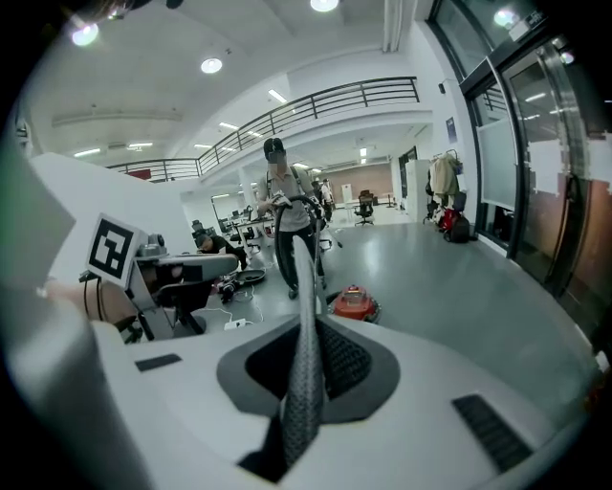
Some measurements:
Input: Is pixel 365,232 further away from the camera than pixel 276,305?
Output: Yep.
Input: Camera-to-vacuum cleaner located at 354,304 range? A rough figure will do. Tell me briefly.
Output: About 0.8 metres from the camera.
Input: Tell me how far into the scene pixel 243,175 sits, measured from the camera. A rough figure will do. Answer in a sentence.
Output: Its depth is about 4.4 metres.
Input: Find the distance between pixel 242,162 and the camera. A rough figure will do. Answer in a sentence.
Output: It's about 4.1 metres away.
